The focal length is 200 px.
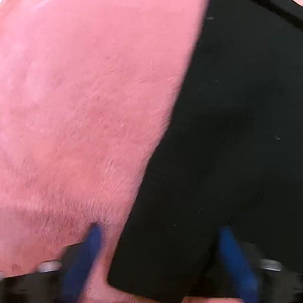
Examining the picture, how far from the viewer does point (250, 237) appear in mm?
122

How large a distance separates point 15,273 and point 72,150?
10.0 cm

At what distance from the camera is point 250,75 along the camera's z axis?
0.156m

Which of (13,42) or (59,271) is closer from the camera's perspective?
(59,271)

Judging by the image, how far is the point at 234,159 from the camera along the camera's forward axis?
133mm

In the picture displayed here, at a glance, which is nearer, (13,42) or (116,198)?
(116,198)

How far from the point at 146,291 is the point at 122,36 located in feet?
0.661

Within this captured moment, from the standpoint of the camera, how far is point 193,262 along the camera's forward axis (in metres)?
0.112

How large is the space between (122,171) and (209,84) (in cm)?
9.5

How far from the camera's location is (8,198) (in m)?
0.114

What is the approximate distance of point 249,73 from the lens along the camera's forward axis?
0.512 feet

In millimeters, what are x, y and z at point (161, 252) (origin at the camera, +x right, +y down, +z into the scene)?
(6, 62, 113)

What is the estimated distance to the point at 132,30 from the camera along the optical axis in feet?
0.546

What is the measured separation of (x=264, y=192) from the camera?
5.12 inches

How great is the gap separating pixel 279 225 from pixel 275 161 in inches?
1.97

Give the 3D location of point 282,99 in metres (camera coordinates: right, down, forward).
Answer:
(0.118, -0.050, 0.153)

